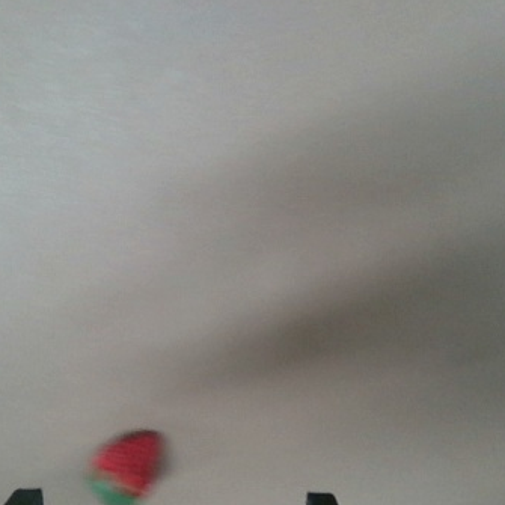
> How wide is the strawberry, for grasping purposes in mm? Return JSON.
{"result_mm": 34}
